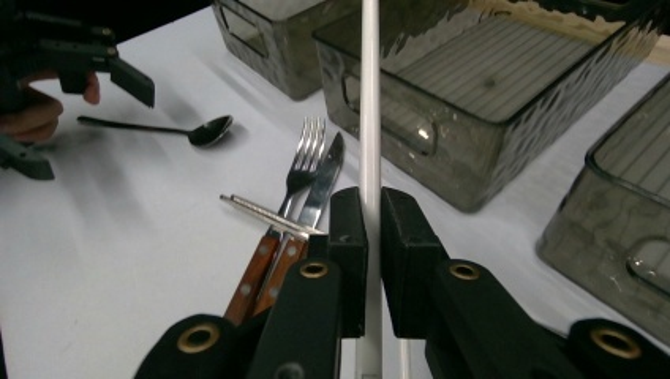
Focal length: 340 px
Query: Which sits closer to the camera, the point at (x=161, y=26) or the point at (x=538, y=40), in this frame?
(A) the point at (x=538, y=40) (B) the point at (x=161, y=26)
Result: A
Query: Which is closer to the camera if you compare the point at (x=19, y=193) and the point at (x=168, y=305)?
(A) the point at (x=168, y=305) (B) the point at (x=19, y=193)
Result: A
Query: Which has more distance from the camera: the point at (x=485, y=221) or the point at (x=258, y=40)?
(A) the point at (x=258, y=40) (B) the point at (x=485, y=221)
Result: A
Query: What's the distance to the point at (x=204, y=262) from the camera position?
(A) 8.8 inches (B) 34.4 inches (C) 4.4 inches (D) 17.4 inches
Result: A
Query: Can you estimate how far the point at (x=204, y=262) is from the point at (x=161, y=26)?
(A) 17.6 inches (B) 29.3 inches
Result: A
